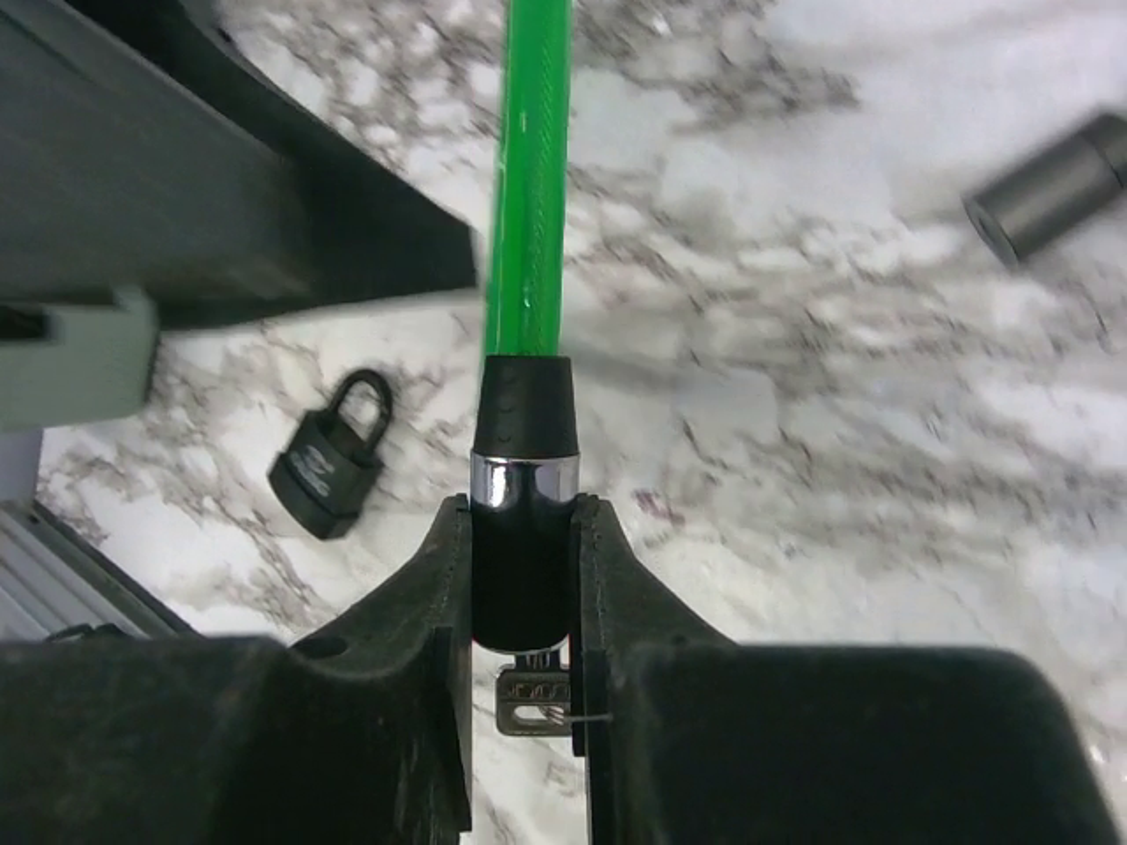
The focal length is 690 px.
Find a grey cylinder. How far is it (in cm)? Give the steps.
Pixel: (1075, 176)
Edge pixels: (1037, 153), (1079, 220)
Size in pixels = sqrt((1079 - 1037)^2 + (220 - 153)^2) = 79 px
Real size: about 2.3 cm
Distance from the camera = focal length * real size / size in pixels = 690 * 2.3 / 79 = 20.1 cm
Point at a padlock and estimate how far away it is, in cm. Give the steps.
Pixel: (323, 479)
Edge pixels: (296, 520), (385, 381)
Size in pixels = sqrt((385 - 296)^2 + (520 - 381)^2) = 165 px
Real size: about 8.8 cm
Distance from the camera = focal length * real size / size in pixels = 690 * 8.8 / 165 = 36.8 cm
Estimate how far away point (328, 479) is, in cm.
35.6
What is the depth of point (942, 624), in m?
0.239
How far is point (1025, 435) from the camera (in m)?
0.225
